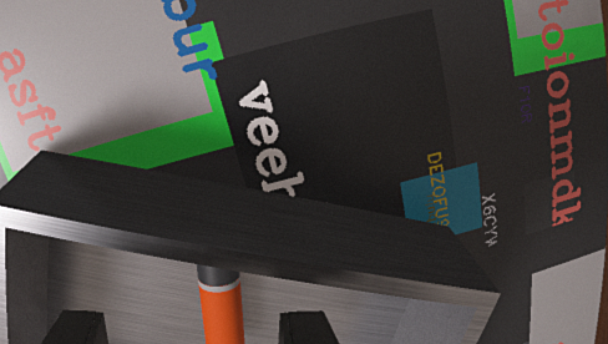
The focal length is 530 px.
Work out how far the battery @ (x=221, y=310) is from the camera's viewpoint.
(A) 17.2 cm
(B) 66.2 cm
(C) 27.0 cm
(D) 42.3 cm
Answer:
(A)
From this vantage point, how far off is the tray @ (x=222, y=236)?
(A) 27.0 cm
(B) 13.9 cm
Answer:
(B)
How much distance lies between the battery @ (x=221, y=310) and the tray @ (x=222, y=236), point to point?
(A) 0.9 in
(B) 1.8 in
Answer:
(B)
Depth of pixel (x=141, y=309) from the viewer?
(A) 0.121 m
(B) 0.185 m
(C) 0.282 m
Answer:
(B)
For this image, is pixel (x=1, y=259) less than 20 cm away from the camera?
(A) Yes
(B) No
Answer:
(A)
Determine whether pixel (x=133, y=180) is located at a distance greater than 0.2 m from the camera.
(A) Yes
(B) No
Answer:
(B)
